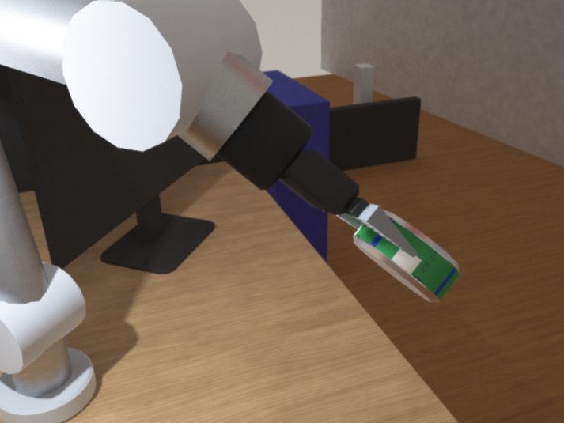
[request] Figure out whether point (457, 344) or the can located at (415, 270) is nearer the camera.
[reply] It looks like the can located at (415, 270) is nearer.
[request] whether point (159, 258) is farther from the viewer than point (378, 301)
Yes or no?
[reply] no
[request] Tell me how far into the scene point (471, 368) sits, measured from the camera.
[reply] Approximately 6.6 ft.
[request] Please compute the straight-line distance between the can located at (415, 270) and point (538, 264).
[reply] I get 8.0 ft.
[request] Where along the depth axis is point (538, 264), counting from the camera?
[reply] The depth is 8.6 ft.
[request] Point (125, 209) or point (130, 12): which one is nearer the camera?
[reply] I'd say point (130, 12).
